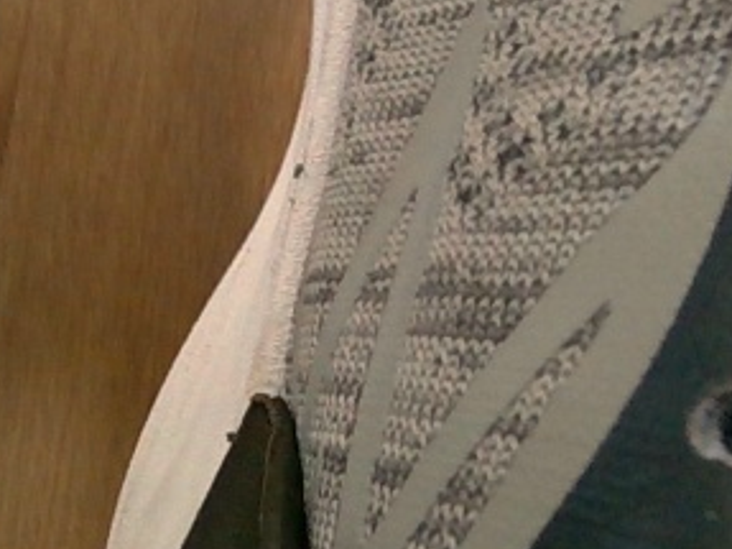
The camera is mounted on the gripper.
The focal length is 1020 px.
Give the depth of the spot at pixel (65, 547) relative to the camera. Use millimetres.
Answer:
It's 203 millimetres away.
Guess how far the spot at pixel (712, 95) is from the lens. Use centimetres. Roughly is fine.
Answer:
The depth is 6 centimetres.
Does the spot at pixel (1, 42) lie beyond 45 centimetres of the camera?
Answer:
no
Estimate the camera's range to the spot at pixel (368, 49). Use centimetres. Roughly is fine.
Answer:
10 centimetres or so.
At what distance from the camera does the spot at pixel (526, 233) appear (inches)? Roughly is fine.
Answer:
Close to 3 inches.
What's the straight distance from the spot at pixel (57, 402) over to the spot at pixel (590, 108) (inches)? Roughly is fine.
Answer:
roughly 6 inches
